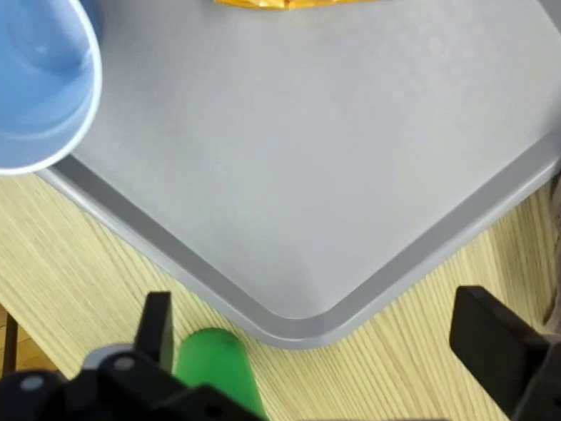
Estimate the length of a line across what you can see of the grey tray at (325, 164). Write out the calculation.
Actual span: about 34.5 cm
Opposite edges: (38, 174), (557, 174)
Apparent span = 557 - 38 = 519 px
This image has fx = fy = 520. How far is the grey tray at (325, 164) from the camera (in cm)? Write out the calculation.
Depth = focal length * actual span / apparent span = 520 * 34.5 / 519 = 34.6 cm
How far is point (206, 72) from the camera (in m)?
0.325
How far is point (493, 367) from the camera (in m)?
0.139
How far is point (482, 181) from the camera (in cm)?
36.7
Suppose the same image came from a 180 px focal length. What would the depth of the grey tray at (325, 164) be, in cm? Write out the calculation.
Depth = focal length * actual span / apparent span = 180 * 34.5 / 519 = 12.0 cm
